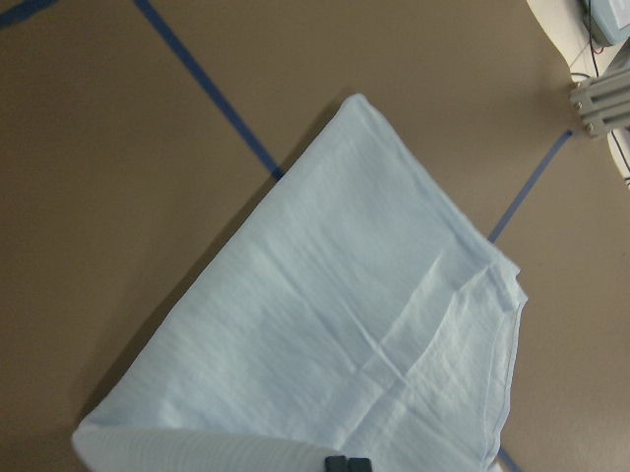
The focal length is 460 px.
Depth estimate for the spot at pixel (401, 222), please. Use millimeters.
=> approx. 434 mm
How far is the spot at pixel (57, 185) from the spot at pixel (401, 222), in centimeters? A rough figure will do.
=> approx. 28 cm
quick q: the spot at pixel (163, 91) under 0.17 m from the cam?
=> no
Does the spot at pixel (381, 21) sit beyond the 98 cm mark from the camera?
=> no
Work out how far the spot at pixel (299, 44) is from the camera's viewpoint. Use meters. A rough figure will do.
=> approx. 0.40 m
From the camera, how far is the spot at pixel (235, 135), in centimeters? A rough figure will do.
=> approx. 36 cm
